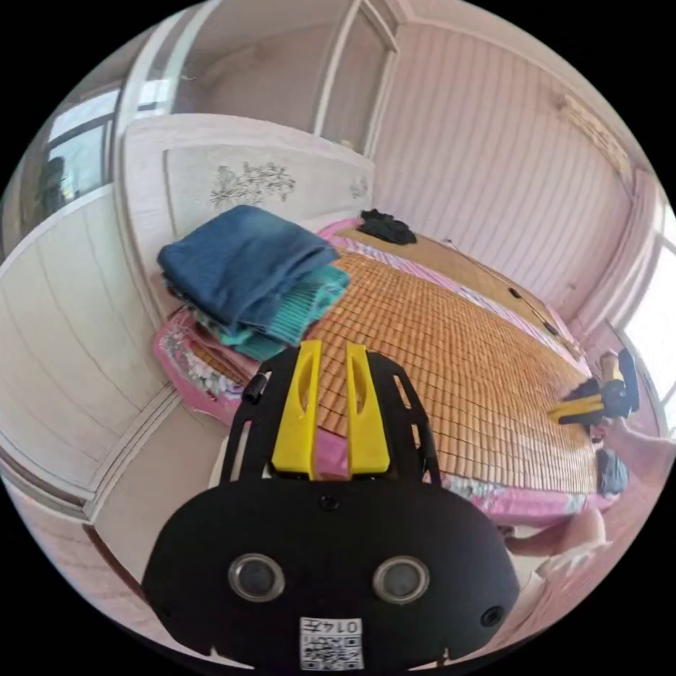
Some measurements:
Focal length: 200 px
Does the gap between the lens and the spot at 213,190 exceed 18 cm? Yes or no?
yes
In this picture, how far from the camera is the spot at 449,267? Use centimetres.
124.3 cm
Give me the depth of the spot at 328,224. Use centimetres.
119.7 cm
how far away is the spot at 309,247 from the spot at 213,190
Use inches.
16.5 in
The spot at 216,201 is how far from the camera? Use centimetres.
48.2 cm
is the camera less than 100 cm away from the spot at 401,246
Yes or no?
no
